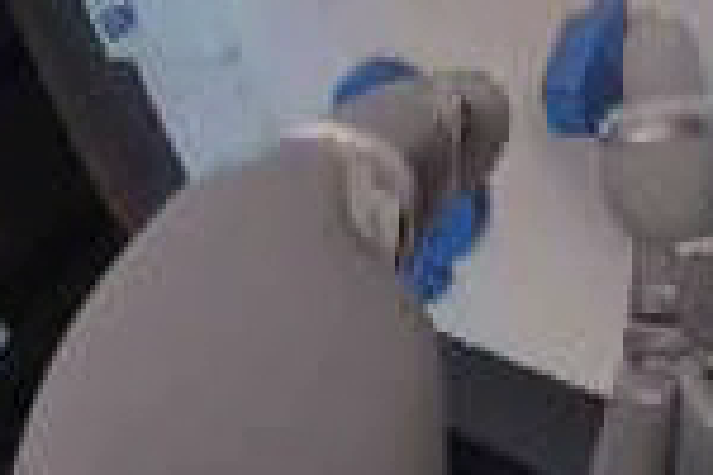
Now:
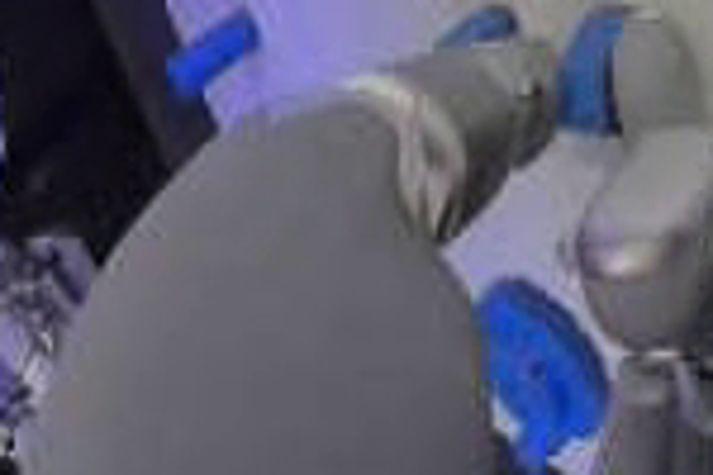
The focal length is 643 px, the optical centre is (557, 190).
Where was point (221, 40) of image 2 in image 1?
out of view
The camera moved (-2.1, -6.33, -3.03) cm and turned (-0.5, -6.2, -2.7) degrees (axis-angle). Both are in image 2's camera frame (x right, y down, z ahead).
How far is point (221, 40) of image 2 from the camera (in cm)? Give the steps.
Same point in image 1: out of view, so can't triangulate
Estimated depth ~ 23.3 cm
